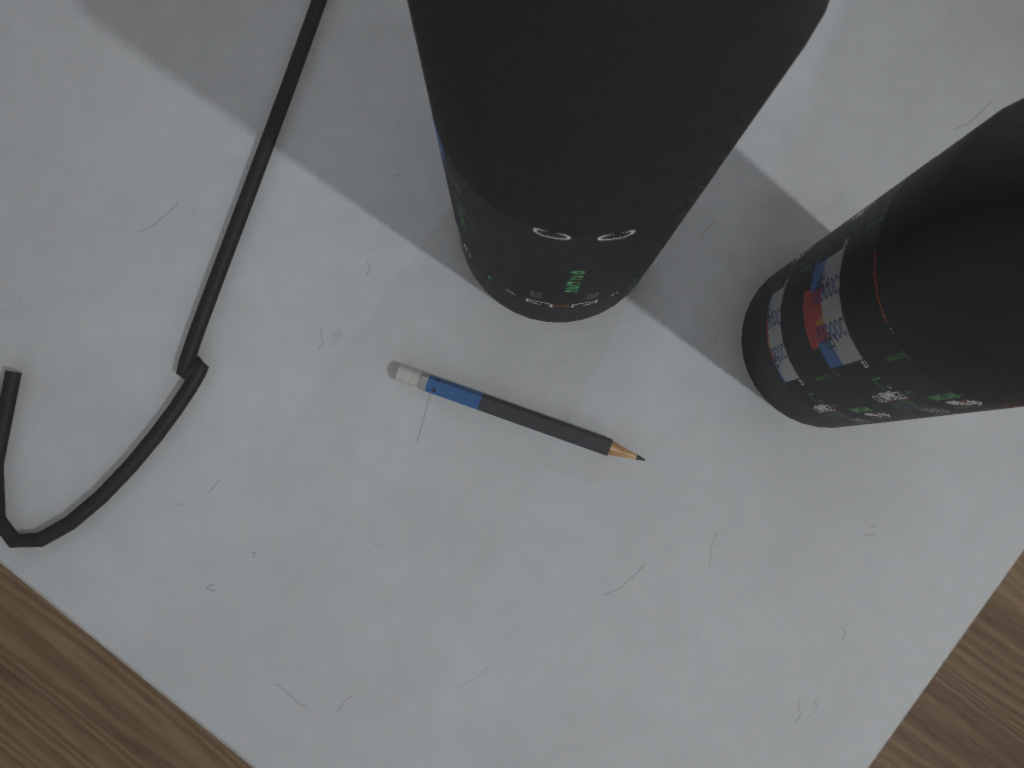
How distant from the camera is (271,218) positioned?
0.413 m

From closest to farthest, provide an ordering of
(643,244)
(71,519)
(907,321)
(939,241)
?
1. (939,241)
2. (907,321)
3. (643,244)
4. (71,519)

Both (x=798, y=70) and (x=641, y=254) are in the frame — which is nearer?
(x=641, y=254)

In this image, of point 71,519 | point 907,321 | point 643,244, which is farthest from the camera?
point 71,519

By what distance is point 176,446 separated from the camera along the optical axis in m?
0.404

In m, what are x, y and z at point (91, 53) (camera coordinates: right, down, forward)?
(-0.190, -0.149, 0.419)

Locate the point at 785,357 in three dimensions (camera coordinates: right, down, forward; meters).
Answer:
(0.103, -0.010, 0.351)

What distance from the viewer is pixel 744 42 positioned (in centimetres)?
16.6

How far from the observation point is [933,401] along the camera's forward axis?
27.6 cm

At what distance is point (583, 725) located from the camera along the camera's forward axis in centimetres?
39.4

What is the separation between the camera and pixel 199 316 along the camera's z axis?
15.83 inches

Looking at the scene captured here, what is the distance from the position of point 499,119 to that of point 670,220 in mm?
93

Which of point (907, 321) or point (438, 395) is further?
point (438, 395)

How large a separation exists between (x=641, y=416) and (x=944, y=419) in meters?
0.132

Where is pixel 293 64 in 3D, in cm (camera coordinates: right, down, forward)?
(-9.7, -14.2, 41.2)

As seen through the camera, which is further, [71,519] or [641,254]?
[71,519]

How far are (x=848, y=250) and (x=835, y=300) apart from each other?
0.053 feet

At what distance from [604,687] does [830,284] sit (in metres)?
0.199

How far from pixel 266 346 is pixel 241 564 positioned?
0.095 metres

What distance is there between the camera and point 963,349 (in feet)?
0.751

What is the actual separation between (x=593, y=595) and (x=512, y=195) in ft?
0.714

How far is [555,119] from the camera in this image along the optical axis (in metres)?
0.176

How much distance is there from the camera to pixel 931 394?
26.9 centimetres
